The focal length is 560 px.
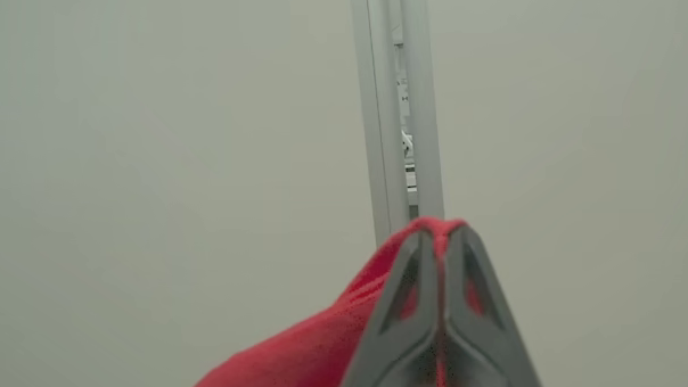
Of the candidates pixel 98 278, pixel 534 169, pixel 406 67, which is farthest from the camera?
pixel 98 278

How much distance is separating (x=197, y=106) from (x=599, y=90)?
1.470 feet

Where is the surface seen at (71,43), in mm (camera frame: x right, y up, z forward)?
(-342, 191, 774)

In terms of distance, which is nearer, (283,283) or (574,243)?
(574,243)

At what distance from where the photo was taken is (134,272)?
767 mm

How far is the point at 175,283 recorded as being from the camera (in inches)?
29.04

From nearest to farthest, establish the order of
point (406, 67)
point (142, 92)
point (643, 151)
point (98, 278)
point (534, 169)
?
point (643, 151), point (534, 169), point (406, 67), point (142, 92), point (98, 278)

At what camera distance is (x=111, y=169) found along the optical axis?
2.503ft

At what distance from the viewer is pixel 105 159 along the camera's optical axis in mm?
767

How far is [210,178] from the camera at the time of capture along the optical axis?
0.691 m

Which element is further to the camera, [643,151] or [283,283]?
[283,283]

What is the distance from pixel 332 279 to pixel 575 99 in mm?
318

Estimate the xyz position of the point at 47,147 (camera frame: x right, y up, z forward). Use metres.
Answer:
(-0.389, 0.062, 0.815)

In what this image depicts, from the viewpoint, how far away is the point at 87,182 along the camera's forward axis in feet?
2.569

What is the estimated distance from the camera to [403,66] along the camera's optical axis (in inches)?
23.08

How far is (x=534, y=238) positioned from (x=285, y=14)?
35.3 cm

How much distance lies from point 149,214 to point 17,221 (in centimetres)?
22.2

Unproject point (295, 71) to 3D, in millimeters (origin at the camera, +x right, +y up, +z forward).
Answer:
(-50, 132, 620)

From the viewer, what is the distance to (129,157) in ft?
2.448

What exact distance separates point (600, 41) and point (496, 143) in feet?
0.454

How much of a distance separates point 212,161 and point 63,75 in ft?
0.843

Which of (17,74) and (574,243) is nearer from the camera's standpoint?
(574,243)

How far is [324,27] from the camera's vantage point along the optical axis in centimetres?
59.6
